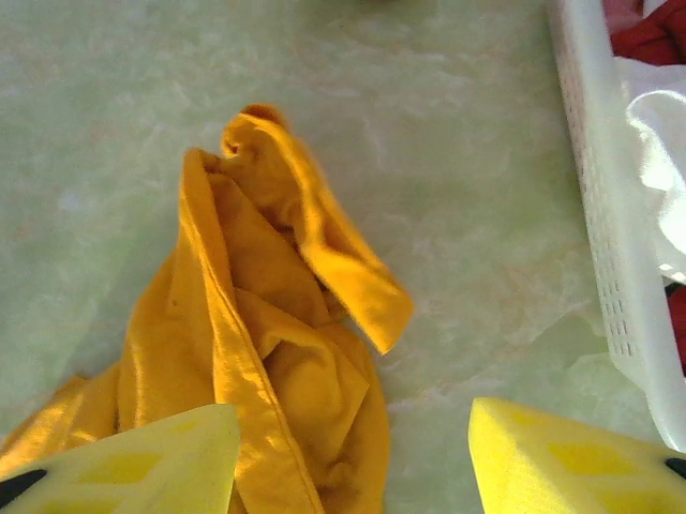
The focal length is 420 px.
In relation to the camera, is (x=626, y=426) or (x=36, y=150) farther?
(x=36, y=150)

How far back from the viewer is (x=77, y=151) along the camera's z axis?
12.41 inches

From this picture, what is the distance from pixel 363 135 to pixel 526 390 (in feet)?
0.644

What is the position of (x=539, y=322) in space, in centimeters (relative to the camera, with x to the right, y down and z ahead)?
(11.9, 4.0, 25.5)

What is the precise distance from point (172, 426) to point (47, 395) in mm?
265

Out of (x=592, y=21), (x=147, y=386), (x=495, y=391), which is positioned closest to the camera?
(x=592, y=21)

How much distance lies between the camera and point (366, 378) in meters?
0.238

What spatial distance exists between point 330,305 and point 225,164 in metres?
0.101

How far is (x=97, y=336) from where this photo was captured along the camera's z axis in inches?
11.10

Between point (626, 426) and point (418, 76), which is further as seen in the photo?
point (418, 76)

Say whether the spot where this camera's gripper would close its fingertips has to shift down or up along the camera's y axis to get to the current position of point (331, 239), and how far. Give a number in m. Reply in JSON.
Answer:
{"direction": "up", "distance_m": 0.046}

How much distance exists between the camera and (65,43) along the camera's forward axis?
0.338 m

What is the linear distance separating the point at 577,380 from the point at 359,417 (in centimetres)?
13.2

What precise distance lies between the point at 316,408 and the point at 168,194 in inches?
7.35

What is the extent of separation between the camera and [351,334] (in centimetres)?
24.8

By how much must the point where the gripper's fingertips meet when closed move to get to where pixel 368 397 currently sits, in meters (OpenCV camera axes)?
(0.011, 0.044, 0.145)

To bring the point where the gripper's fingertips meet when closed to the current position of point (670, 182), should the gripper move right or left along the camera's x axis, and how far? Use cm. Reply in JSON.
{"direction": "right", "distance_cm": 11.4}

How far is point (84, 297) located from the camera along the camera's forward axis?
28.9 centimetres

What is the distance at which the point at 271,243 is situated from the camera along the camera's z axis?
0.781 ft

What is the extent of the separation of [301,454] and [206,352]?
73mm

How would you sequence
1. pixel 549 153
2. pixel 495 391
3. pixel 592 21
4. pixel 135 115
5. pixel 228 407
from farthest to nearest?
1. pixel 135 115
2. pixel 549 153
3. pixel 495 391
4. pixel 592 21
5. pixel 228 407

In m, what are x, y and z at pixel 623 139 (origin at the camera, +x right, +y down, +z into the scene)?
(0.110, -0.047, 0.164)

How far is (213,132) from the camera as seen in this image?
0.306 metres

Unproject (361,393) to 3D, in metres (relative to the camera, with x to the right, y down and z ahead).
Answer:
(0.009, 0.074, 0.228)

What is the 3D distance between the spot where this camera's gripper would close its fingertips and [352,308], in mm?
123

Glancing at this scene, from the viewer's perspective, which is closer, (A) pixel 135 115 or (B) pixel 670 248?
(B) pixel 670 248

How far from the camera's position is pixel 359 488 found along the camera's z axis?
220mm
